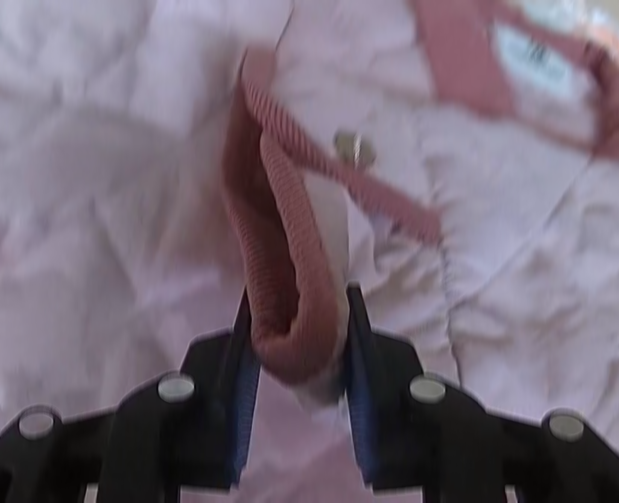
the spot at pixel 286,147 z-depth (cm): 14.6
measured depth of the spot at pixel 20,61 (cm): 15.9
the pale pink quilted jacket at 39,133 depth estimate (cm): 14.9
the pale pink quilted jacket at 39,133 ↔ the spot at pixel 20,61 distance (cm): 4.5
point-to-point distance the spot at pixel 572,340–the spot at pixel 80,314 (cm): 18.9
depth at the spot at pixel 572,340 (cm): 16.9
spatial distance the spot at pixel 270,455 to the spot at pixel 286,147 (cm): 10.4
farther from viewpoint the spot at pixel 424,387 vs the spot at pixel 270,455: spot at pixel 270,455
